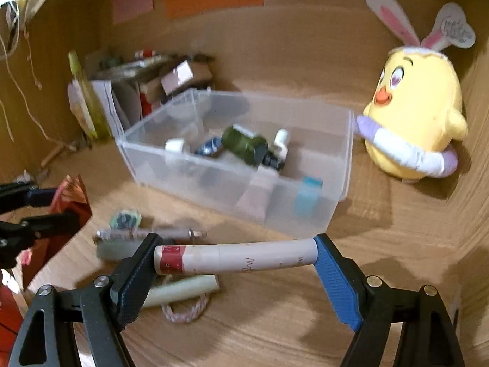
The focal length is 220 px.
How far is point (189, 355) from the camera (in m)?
0.13
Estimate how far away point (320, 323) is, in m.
0.14
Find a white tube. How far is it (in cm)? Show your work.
Position in the image: (236, 257)
Endpoints: (235, 243), (236, 272)
Size in pixels = sqrt((236 - 235)^2 + (272 - 243)^2) = 29 px
Physical size: about 1.4 cm
Distance from the camera = focal length * physical size / size in pixels = 220 * 1.4 / 29 = 10.6 cm
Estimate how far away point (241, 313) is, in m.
0.16
